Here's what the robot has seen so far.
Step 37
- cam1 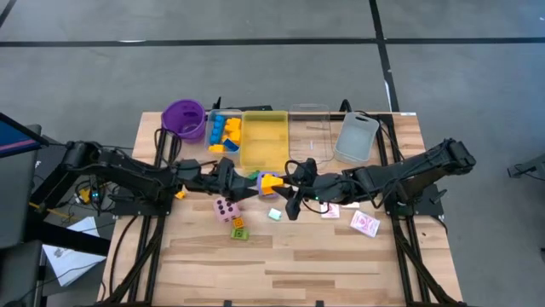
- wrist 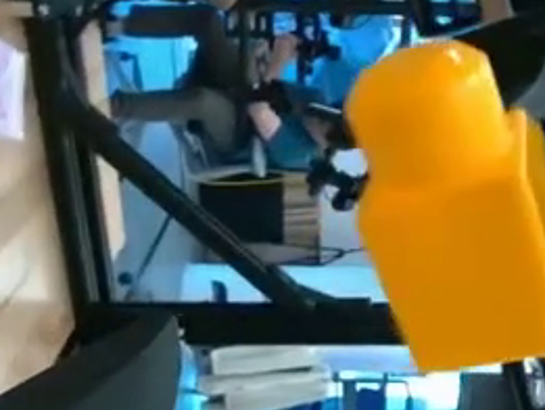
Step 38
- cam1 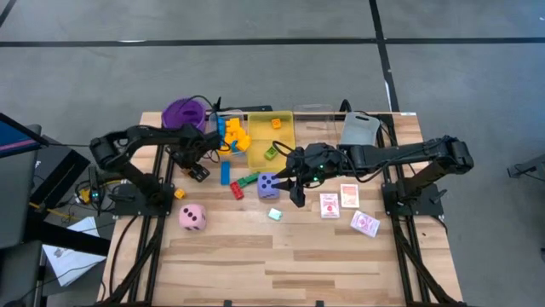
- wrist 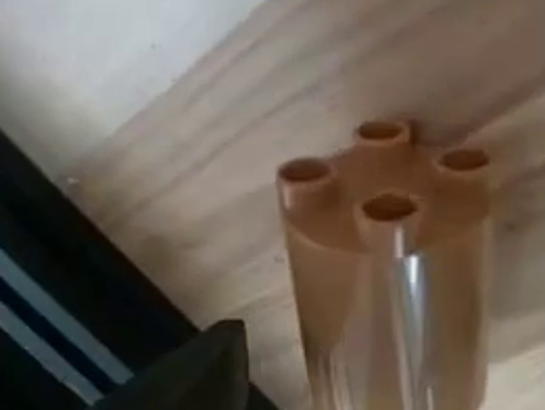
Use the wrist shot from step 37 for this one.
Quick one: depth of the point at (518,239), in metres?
0.118
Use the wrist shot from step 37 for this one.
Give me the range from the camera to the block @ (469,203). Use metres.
0.117
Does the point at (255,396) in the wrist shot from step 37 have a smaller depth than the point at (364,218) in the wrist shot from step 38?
no
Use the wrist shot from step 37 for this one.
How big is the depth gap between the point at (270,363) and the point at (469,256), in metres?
3.291
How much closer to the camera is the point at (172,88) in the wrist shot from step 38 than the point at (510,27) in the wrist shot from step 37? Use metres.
0.085
